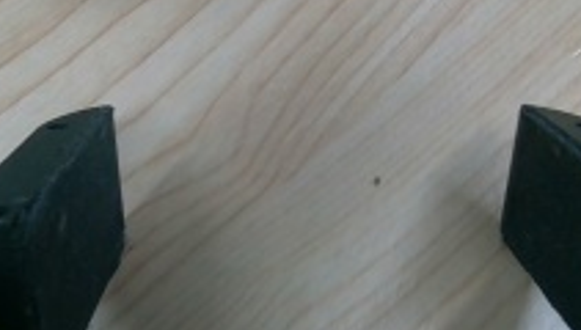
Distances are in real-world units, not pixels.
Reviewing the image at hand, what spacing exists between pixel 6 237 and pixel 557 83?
103 millimetres

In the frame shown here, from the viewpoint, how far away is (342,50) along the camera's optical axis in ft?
0.396

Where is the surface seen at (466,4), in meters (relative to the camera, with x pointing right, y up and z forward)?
(0.037, 0.034, 0.127)

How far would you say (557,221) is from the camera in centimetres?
8.3

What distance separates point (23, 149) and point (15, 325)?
23 millimetres

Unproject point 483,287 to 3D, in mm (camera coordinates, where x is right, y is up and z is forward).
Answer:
(32, -21, 101)

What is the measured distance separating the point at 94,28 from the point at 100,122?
0.146ft

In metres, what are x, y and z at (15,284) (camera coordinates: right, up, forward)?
(-0.029, -0.013, 0.063)

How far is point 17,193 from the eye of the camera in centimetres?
6.5

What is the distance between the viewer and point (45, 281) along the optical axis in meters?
0.066

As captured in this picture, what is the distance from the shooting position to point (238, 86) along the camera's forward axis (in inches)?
4.59

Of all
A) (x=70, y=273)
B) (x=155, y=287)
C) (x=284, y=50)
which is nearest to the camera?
(x=70, y=273)

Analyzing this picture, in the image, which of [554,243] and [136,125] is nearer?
[554,243]

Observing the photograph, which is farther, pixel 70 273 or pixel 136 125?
pixel 136 125

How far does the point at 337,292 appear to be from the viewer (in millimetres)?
100

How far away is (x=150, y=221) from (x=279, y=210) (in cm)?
2.3

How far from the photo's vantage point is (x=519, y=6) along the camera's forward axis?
127mm

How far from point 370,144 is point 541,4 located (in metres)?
0.051

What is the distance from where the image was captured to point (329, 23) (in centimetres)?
12.3

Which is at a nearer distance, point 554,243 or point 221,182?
point 554,243

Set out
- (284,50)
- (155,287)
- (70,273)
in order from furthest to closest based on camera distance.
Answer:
1. (284,50)
2. (155,287)
3. (70,273)

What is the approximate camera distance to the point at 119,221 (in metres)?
0.097

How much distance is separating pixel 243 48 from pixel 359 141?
0.100 feet
